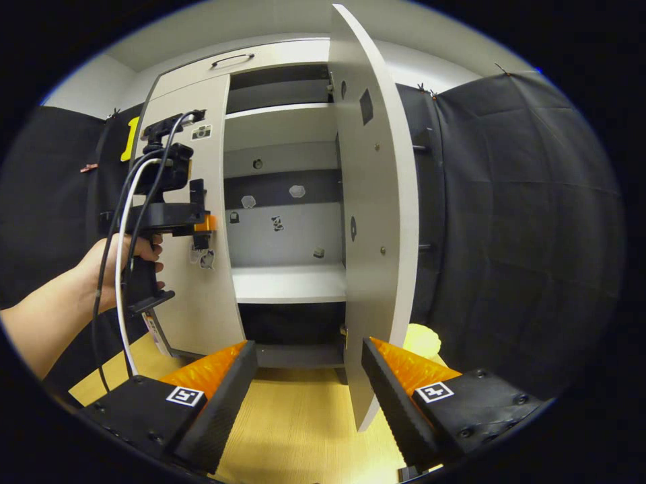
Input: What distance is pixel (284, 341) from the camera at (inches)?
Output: 20.8 in
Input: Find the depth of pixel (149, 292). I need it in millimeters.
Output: 189 mm
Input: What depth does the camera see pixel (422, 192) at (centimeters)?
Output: 90.1 cm
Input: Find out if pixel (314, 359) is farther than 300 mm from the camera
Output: Yes
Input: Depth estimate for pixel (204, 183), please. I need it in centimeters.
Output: 34.7 cm
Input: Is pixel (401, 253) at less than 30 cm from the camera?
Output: Yes
